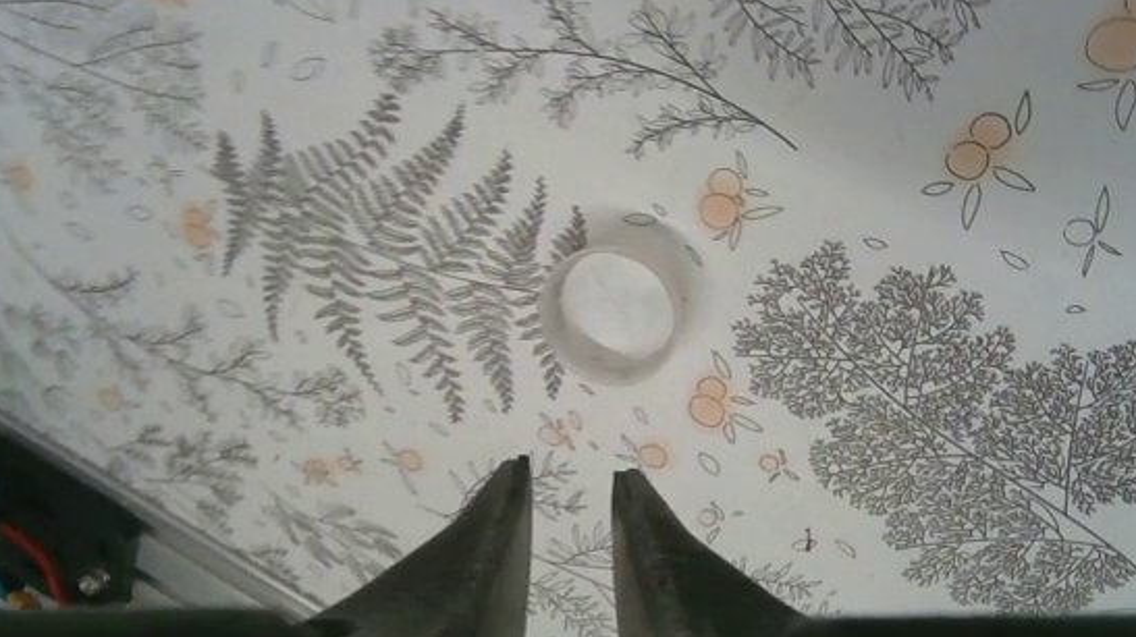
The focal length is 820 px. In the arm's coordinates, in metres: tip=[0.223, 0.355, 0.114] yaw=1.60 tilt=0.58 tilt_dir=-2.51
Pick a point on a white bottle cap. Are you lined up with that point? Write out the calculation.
White bottle cap: pixel (617, 306)
Going straight down, the gripper lands at: (694, 318)
Error right in the image ≈ -0.023 m
Error up in the image ≈ 0.002 m
Image right, in the arm's axes = (cos(yaw), sin(yaw)) = (cos(1.60), sin(1.60)) = (-0.029, 1.000)
Image up, in the arm's axes = (-sin(yaw), cos(yaw)) = (-1.000, -0.029)
Move = error right · image right + error up · image up = -0.023 · (-0.029, 1.000) + 0.002 · (-1.000, -0.029) = (-0.001, -0.023) m
Target = tip + move = (0.223, 0.355) + (-0.001, -0.023) = (0.222, 0.332) m
Length of the move = √((-0.001)² + (-0.023)²) = 0.023 m
Lined up (within 0.02 m)? 0.023 ≥ 0.02, so no
